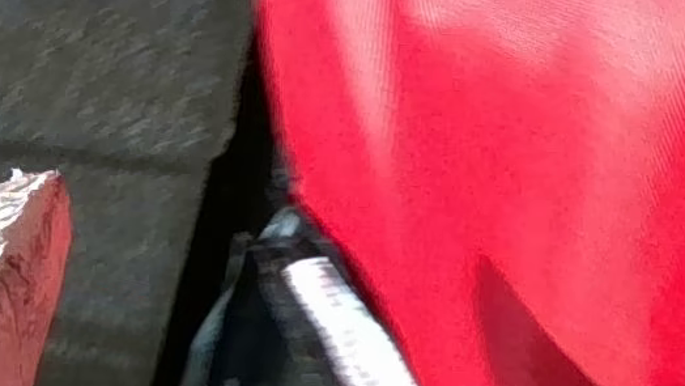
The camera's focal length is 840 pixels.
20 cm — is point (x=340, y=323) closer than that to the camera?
No
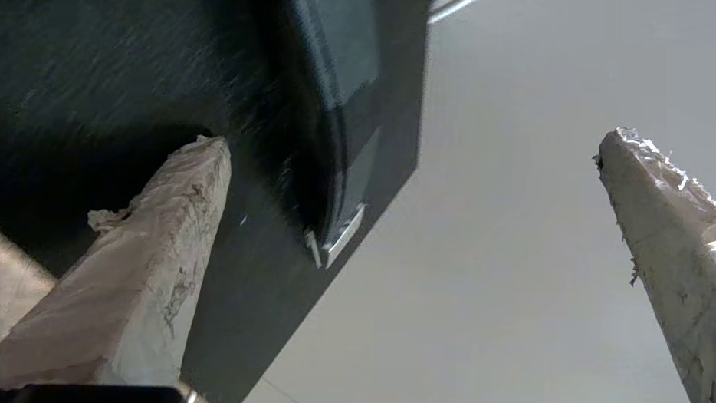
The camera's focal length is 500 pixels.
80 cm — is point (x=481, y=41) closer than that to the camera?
Yes
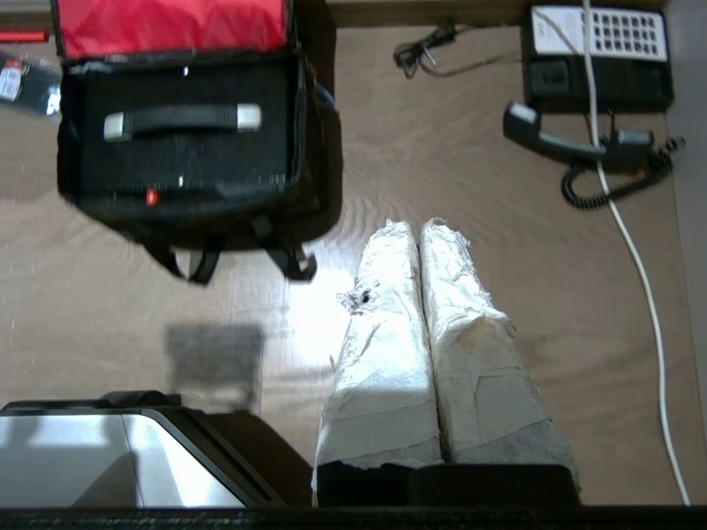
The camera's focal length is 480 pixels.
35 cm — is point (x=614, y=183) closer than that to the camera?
No
